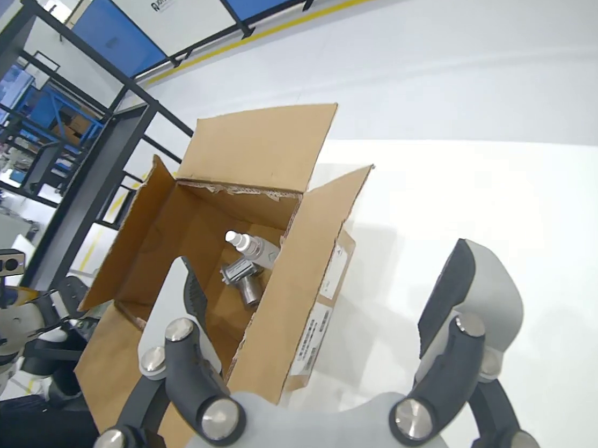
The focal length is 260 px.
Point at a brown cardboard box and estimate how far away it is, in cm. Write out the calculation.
Location: (245, 171)
Edge pixels: (119, 232), (331, 307)
Size in pixels = sqrt((331 - 119)^2 + (307 - 232)^2) = 225 px
Actual size: about 33.3 cm
Distance from the camera = focal length * actual size / size in pixels = 260 * 33.3 / 225 = 38.5 cm
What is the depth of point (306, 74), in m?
1.806
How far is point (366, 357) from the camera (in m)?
0.349
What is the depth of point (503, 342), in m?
0.076
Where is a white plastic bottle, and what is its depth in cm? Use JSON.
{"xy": [257, 249], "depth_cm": 38.2}
